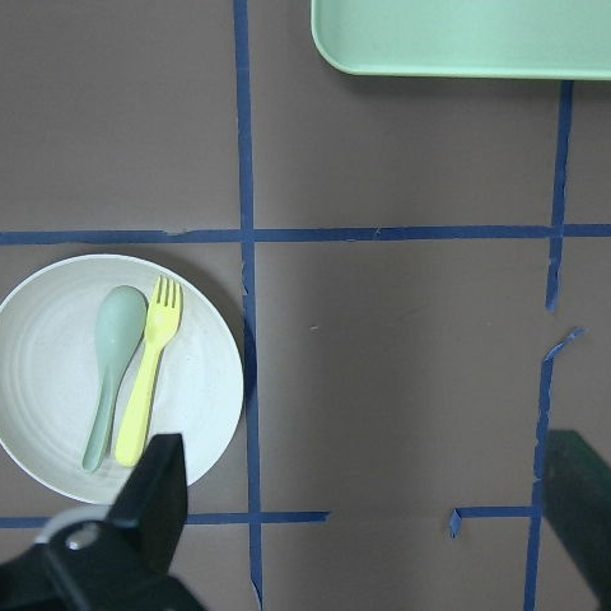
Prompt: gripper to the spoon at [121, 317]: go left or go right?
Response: left

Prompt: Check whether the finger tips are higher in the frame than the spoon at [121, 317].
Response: no

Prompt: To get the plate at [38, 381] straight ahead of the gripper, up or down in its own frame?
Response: down

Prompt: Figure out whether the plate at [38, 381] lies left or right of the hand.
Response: left

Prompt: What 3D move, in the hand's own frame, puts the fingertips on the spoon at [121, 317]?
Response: 6.6in left / 1.3in down / 11.3in forward

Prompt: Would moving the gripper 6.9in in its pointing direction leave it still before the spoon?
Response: yes

